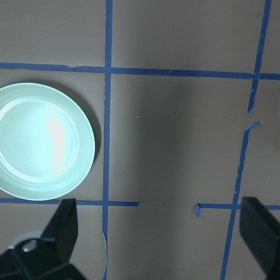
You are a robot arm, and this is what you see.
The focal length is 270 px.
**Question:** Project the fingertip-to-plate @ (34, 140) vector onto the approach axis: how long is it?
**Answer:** The plate @ (34, 140): 0.293 metres.

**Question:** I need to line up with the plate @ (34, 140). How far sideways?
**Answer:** For the plate @ (34, 140): 0.191 metres left.

